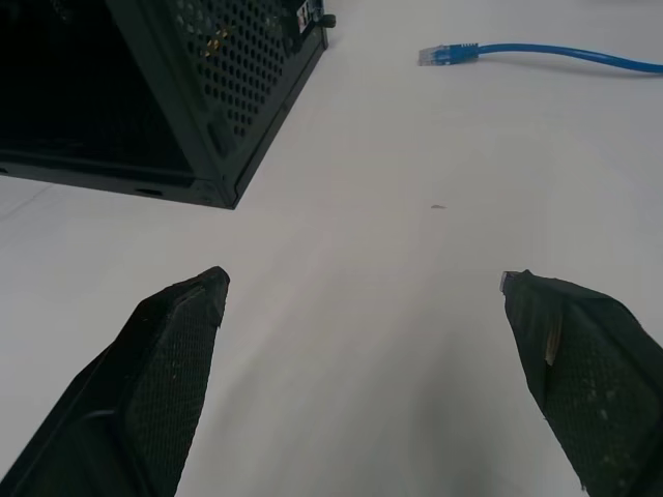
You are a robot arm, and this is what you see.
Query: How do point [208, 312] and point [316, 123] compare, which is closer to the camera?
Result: point [208, 312]
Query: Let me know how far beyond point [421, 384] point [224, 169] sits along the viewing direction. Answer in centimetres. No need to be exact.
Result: approximately 7 cm
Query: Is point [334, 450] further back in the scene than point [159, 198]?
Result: no
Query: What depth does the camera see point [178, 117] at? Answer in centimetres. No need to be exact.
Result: approximately 19 cm
